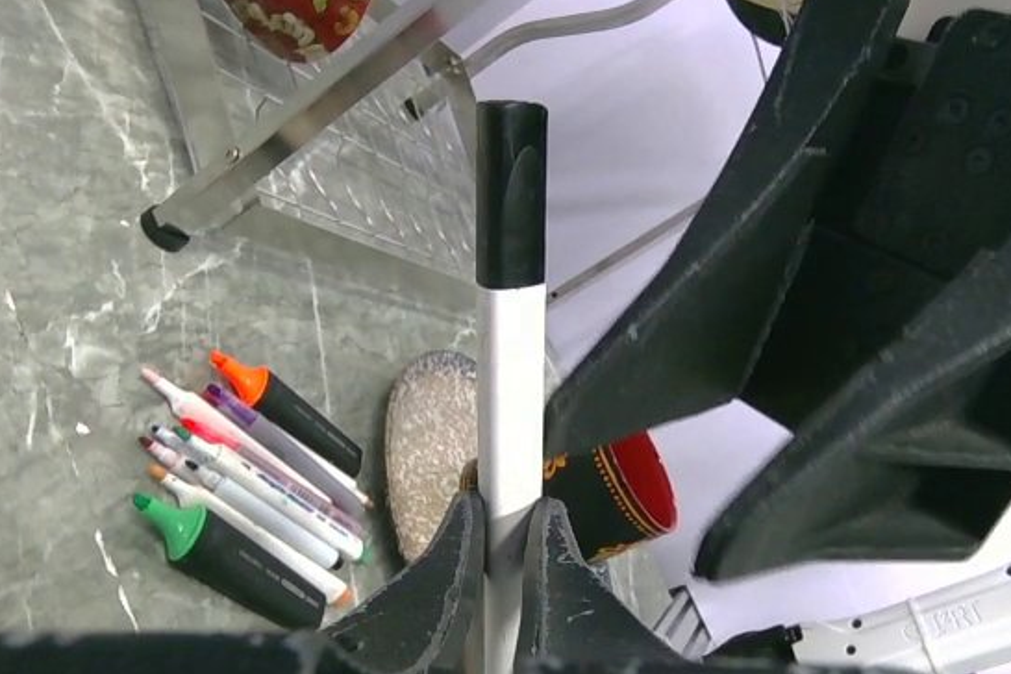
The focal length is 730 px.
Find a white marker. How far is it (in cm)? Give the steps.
Position in the image: (219, 458)
Endpoints: (176, 432), (364, 551)
Size in the image = sqrt((364 - 176)**2 + (551 - 432)**2) = 222 px
True size ~ 10.3 cm
Depth = focal length * true size / size in the image = 730 * 10.3 / 222 = 33.9 cm
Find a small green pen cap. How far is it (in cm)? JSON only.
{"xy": [182, 524], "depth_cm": 28.6}
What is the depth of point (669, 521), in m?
0.490
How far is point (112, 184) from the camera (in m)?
0.351
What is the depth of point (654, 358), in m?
0.152
